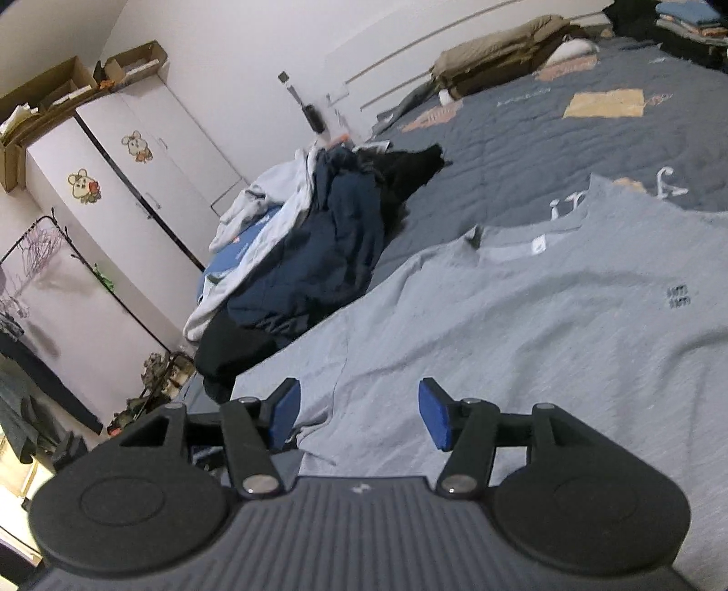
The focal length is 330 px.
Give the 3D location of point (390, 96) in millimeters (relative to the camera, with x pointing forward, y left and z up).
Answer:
(1463, -153, 1046)

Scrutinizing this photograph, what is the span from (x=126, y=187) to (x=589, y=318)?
2190 mm

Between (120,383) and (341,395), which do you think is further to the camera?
(120,383)

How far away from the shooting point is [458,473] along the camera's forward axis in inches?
2.36

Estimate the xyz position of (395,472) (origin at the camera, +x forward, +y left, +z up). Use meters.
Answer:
(0.235, -0.027, -0.127)

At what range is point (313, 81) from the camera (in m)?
1.589

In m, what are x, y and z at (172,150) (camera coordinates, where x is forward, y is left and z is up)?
(1.832, 1.248, 1.033)

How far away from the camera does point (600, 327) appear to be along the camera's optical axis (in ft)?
0.710

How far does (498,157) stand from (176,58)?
234.4cm

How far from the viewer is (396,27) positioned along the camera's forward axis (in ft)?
3.846

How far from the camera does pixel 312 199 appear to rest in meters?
0.573

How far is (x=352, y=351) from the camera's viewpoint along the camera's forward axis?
358mm

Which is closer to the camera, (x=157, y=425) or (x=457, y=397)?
(x=157, y=425)

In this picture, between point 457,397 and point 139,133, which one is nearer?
point 457,397

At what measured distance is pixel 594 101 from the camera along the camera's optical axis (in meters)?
0.507

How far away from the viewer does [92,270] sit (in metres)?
1.624

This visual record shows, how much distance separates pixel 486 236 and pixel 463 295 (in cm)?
10.7

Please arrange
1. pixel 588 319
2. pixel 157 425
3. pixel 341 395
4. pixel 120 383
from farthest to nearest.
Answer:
pixel 120 383, pixel 341 395, pixel 588 319, pixel 157 425

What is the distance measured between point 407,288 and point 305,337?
0.143m

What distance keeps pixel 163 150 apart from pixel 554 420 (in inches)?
94.26

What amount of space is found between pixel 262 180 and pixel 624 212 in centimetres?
110.4

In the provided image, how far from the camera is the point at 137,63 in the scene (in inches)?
61.28

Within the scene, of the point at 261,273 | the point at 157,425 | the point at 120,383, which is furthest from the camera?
the point at 120,383
